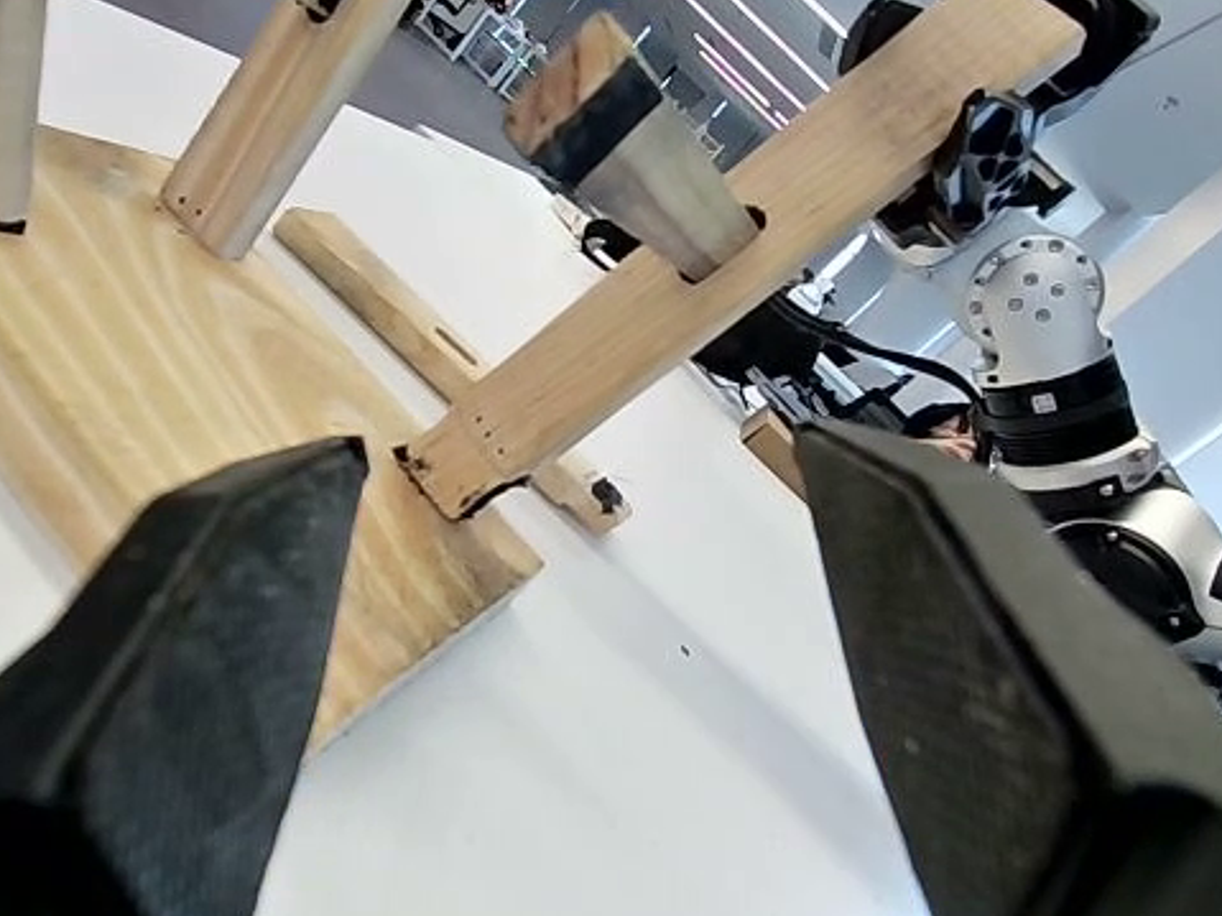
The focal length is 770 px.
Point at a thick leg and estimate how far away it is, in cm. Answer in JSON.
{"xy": [866, 139], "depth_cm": 24.2}
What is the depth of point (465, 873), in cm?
18.4
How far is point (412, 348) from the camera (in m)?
0.368
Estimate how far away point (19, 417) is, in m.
0.177
